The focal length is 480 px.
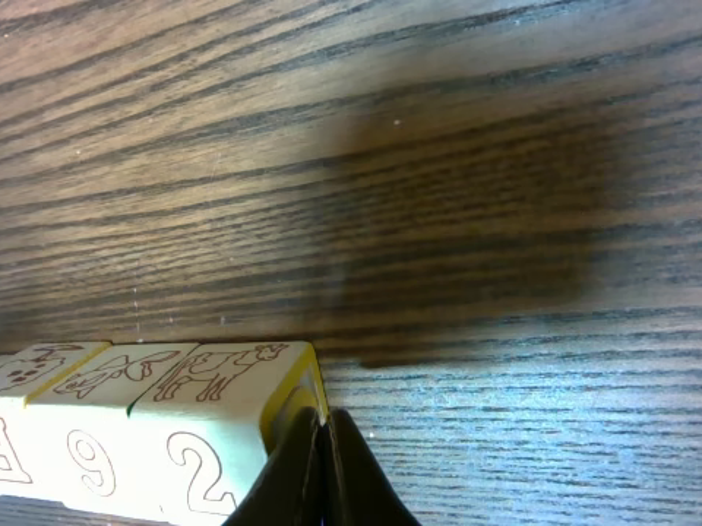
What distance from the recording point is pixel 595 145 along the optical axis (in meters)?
0.083

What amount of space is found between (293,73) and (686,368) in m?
0.092

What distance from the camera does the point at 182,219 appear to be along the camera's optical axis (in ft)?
0.355

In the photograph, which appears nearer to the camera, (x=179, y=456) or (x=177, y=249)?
(x=179, y=456)

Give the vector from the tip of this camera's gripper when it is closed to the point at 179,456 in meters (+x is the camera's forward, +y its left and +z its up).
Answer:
(-0.004, 0.027, -0.004)

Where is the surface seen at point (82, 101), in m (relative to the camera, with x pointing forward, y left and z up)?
(0.105, 0.062, 0.037)

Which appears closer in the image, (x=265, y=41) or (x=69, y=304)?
(x=265, y=41)

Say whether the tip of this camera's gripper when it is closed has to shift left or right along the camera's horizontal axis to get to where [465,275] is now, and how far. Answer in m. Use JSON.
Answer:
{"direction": "right", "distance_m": 0.029}

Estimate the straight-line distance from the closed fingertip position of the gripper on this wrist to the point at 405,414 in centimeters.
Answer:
2.4

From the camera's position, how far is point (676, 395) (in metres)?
0.093

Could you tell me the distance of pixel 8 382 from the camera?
11.2cm

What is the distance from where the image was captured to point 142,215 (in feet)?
0.364

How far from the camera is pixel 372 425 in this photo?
11.4cm

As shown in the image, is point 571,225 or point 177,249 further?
point 177,249

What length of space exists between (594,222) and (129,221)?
0.330ft

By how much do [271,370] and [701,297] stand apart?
81mm

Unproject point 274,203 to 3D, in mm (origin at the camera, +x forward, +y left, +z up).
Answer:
(101, 17, 13)

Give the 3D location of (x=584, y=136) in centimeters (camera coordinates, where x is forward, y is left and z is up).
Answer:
(8.3, -3.9, 2.1)

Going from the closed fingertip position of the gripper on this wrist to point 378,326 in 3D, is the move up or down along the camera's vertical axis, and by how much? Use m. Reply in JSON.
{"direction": "up", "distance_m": 0.021}

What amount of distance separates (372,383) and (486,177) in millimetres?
52

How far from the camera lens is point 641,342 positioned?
0.092 metres

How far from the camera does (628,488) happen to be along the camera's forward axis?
0.335 feet

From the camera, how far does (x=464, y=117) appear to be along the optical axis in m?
0.086

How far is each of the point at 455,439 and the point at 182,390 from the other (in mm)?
61

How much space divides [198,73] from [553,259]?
0.260 ft
